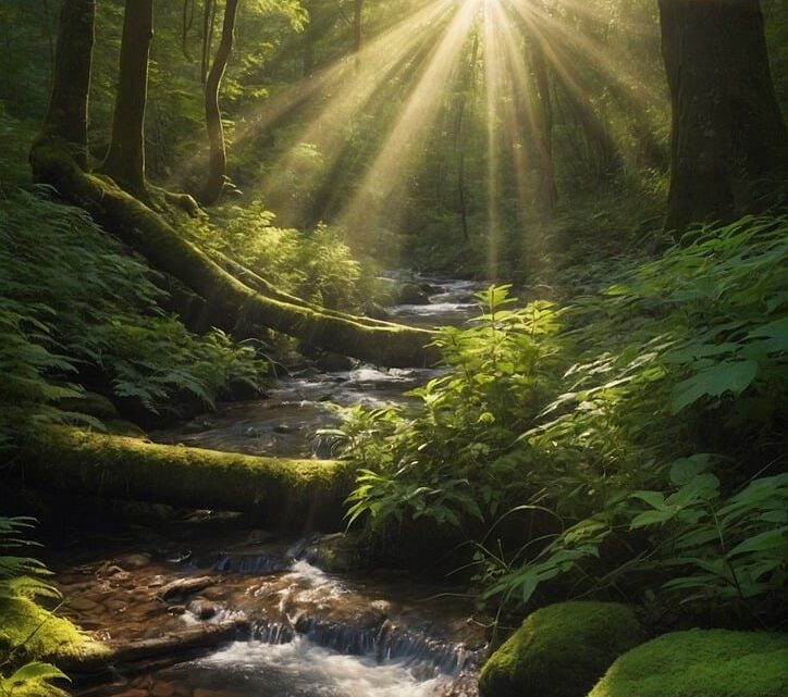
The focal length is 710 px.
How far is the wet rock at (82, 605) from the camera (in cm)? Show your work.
Edges: (66, 605), (99, 605)
Real size: about 24.1 cm
Apparent size = 99 - 66 = 33 px
Depth = focal length * real size / apparent size = 710 * 24.1 / 33 = 518.5 cm
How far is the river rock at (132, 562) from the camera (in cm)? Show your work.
Edges: (117, 564), (150, 558)
Real size: about 28.7 cm
Apparent size = sqrt((150 - 117)^2 + (564 - 558)^2) = 34 px
Depth = focal length * real size / apparent size = 710 * 28.7 / 34 = 599.3 cm
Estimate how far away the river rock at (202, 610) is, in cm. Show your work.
Edges: (186, 610), (219, 610)
Real size: about 24.4 cm
Apparent size = 219 - 186 = 33 px
Depth = focal length * real size / apparent size = 710 * 24.4 / 33 = 525.0 cm
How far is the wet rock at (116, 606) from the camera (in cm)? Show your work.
Edges: (103, 603), (128, 606)
Real size: about 18.8 cm
Apparent size = sqrt((128 - 103)^2 + (606 - 603)^2) = 25 px
Depth = focal length * real size / apparent size = 710 * 18.8 / 25 = 533.9 cm
